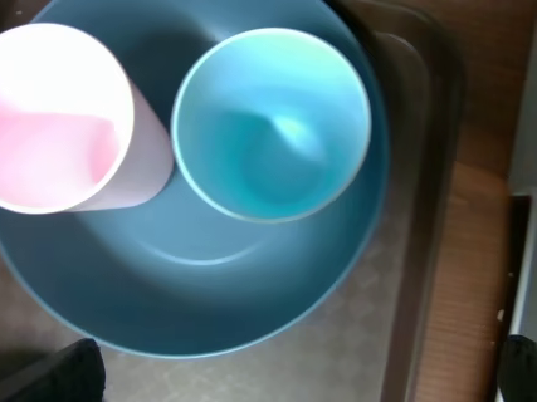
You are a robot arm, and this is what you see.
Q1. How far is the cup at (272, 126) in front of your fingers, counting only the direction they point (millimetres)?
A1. 167 millimetres

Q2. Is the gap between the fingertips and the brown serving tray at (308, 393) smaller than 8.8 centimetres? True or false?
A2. False

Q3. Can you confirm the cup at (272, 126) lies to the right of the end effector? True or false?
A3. False

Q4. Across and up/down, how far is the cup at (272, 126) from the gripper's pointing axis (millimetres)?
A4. Left: 12 millimetres, up: 24 millimetres

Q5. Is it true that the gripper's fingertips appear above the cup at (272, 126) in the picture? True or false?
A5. False

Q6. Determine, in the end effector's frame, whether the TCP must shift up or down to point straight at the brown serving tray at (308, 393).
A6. Down

